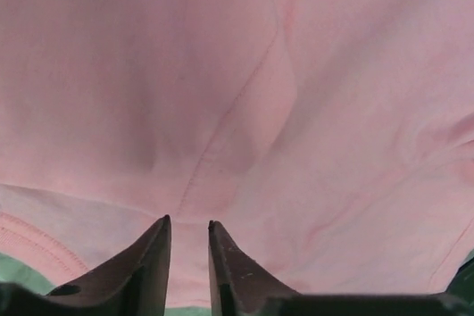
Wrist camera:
[INFO] the pink t-shirt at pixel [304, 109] horizontal side vs hand: right
[INFO] the pink t-shirt offset from the fingertips along pointing direction: 2.5 inches
